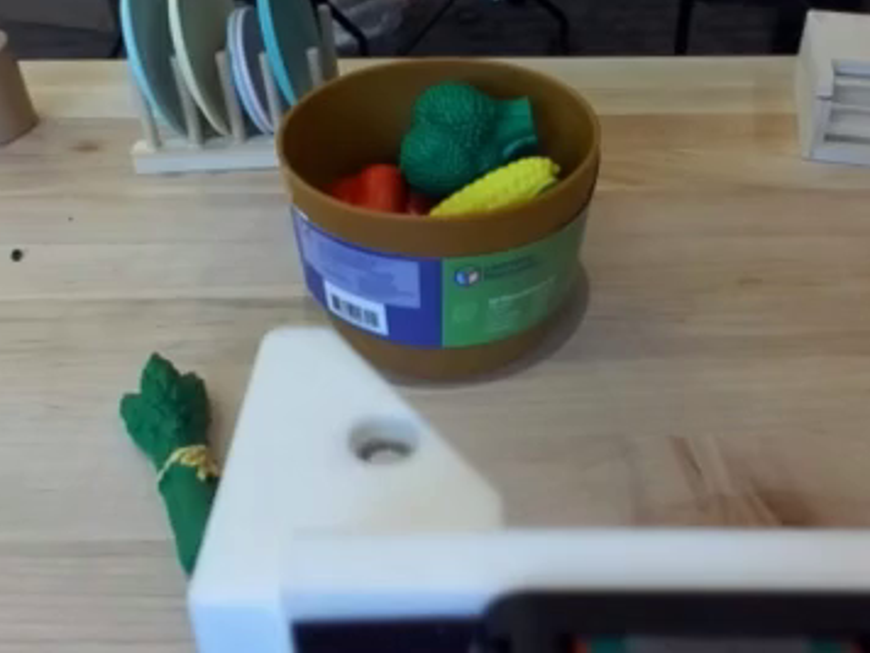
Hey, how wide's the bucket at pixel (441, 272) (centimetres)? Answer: 12.0 centimetres wide.
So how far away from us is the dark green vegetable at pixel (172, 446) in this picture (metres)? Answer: Roughly 0.344 metres from the viewpoint.
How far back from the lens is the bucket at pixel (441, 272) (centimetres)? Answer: Looks like 34.8 centimetres.
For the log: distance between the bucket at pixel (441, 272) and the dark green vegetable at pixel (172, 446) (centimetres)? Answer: About 12.3 centimetres, straight-line.
